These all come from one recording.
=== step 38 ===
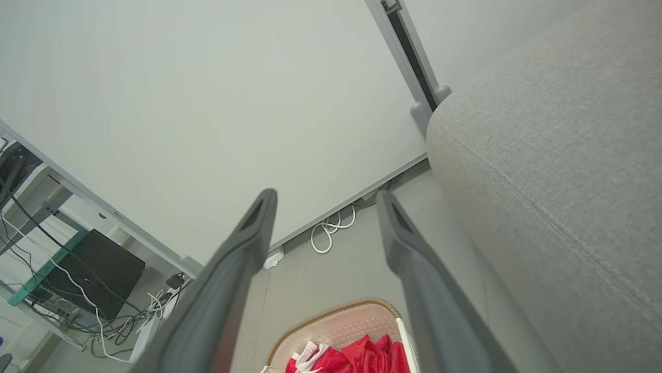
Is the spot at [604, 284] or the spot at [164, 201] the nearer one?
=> the spot at [604, 284]
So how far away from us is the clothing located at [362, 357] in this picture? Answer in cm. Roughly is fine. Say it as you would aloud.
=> forty-four centimetres
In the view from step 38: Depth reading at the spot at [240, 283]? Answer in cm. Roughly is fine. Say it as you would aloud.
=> seven centimetres
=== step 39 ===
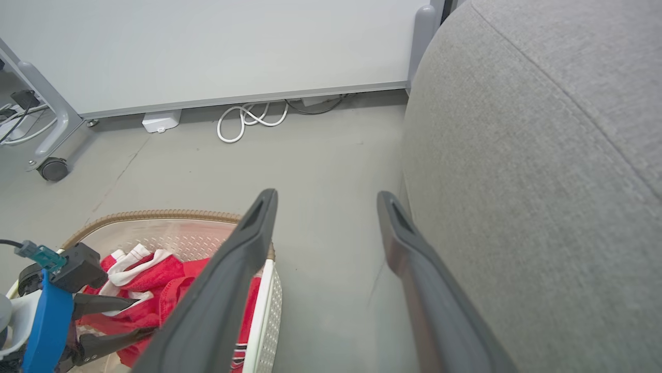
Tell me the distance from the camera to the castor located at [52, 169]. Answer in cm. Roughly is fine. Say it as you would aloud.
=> sixty centimetres
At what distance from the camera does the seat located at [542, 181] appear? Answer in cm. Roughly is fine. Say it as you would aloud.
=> twelve centimetres
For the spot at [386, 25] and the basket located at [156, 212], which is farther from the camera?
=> the spot at [386, 25]
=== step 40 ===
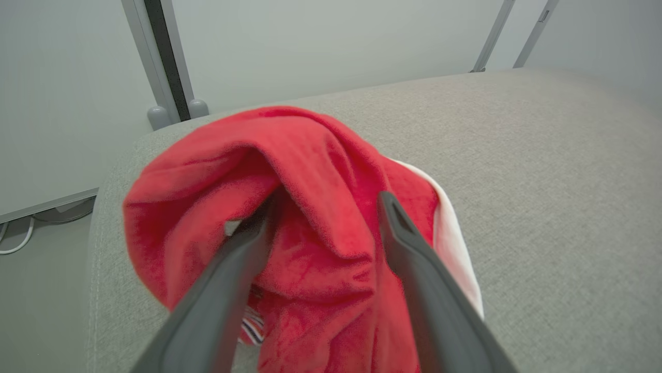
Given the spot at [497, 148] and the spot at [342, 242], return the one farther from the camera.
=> the spot at [497, 148]
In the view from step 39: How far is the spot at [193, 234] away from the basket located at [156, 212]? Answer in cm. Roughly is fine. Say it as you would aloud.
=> six centimetres
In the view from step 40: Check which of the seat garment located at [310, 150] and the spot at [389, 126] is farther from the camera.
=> the spot at [389, 126]
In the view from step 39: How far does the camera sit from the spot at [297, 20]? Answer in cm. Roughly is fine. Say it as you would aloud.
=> fifty-one centimetres
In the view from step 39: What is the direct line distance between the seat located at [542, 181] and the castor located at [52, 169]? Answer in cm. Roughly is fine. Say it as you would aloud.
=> ninety-four centimetres
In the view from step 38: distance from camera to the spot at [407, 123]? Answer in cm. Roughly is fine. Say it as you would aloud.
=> seventy-three centimetres
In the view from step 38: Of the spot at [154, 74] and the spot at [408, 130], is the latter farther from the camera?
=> yes
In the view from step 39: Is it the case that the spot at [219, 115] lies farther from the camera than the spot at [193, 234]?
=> yes
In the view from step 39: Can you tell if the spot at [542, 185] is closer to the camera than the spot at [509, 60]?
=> yes
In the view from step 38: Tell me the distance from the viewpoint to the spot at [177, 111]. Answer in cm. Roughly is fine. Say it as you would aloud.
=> sixty-six centimetres
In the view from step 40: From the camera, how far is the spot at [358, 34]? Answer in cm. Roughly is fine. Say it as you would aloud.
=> sixty-four centimetres
